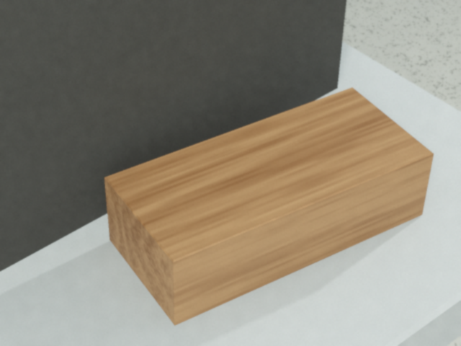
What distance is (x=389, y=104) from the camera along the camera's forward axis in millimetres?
495

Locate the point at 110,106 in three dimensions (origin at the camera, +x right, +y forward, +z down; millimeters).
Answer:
(-48, 398, -27)

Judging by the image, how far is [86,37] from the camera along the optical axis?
37.1cm

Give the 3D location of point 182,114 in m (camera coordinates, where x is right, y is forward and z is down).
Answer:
(-0.021, 0.431, -0.025)

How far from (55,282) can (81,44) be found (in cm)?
9.6

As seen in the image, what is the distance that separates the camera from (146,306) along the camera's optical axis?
0.39 metres

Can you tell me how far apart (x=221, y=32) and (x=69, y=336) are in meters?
0.14

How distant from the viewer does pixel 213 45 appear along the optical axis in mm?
422

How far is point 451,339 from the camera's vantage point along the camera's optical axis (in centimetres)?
41.2

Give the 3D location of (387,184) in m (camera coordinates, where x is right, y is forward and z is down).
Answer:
(0.063, 0.404, 0.005)

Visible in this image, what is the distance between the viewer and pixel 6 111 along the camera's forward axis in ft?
1.19

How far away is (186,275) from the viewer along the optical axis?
0.37 m

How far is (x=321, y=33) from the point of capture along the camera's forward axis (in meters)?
0.47

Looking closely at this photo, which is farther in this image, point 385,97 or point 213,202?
point 385,97

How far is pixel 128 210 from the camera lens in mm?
382

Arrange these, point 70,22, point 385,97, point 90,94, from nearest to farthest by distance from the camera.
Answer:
point 70,22
point 90,94
point 385,97

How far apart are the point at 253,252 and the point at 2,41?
12.1cm

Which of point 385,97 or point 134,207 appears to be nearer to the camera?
point 134,207

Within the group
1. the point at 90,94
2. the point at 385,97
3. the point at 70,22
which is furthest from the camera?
the point at 385,97

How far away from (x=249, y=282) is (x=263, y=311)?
0.01 meters

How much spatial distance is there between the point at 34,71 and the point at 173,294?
3.78 inches

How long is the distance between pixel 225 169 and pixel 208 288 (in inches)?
1.97

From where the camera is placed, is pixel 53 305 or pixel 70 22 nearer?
pixel 70 22
